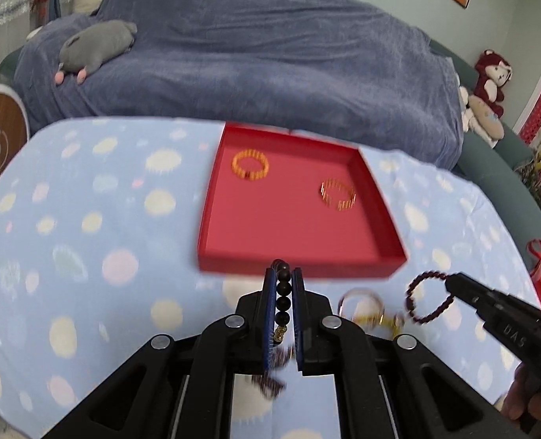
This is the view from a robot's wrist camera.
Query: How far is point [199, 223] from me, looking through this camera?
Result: 0.300 m
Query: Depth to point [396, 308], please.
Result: 0.268 m
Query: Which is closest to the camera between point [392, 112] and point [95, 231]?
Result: point [95, 231]
